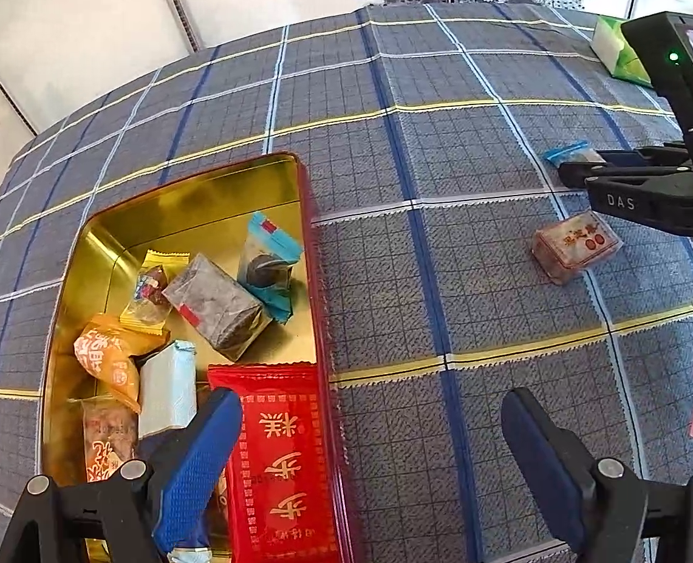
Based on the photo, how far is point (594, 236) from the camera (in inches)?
7.22

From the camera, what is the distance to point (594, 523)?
50mm

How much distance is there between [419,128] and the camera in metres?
0.280

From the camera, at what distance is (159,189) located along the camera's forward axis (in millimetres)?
224

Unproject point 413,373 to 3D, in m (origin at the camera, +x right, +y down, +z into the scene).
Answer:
(0.035, 0.048, 0.189)

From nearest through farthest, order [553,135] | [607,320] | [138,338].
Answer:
[607,320] → [138,338] → [553,135]

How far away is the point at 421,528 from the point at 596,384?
121 mm

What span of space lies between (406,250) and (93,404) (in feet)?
0.735

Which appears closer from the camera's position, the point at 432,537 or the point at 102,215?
the point at 432,537

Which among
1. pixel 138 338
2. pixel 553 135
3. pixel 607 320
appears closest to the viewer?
pixel 607 320

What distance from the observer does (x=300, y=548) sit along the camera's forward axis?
0.136 m

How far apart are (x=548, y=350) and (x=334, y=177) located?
18.6cm

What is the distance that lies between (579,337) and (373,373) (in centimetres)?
11.9

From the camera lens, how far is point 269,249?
0.200 meters

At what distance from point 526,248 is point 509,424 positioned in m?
0.147

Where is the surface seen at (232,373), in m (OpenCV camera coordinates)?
(-0.057, 0.045, 0.175)

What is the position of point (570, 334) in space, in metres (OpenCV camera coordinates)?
(0.125, 0.029, 0.182)

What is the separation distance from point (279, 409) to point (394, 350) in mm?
69

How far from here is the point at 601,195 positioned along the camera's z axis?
161 mm

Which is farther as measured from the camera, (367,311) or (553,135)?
(553,135)

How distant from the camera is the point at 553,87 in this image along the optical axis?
0.963 feet

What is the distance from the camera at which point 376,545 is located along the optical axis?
0.488ft

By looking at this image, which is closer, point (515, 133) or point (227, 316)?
point (227, 316)
